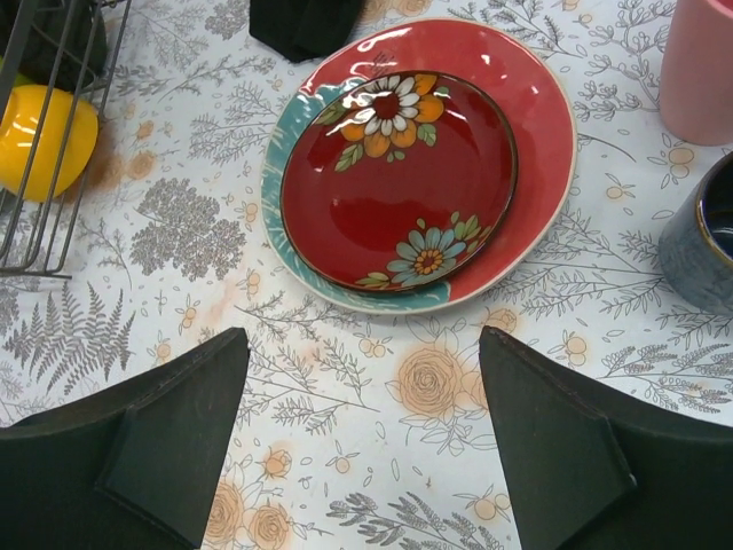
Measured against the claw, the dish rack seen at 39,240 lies left.
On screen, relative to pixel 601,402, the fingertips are higher.
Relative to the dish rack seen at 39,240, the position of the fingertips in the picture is lower.
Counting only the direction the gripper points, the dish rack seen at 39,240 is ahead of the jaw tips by 19 cm.
